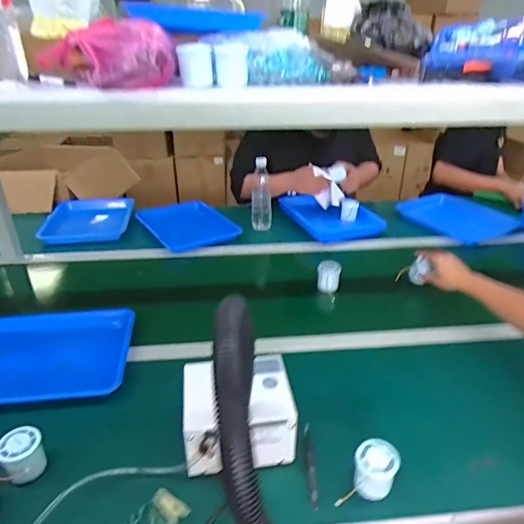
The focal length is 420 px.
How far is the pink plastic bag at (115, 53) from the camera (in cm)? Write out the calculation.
Edges: (36, 56), (177, 61)
True size across the line of sight: about 22.4 cm
Size in the image = sqrt((177 - 36)^2 + (61 - 56)^2) = 141 px
Depth = focal length * true size / size in the image = 420 * 22.4 / 141 = 66.7 cm
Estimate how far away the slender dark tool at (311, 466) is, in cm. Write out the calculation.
Edges: (304, 425), (316, 510)
True size across the line of sight: about 12.9 cm
Size in the image = sqrt((316 - 304)^2 + (510 - 425)^2) = 86 px
Depth = focal length * true size / size in the image = 420 * 12.9 / 86 = 63.0 cm
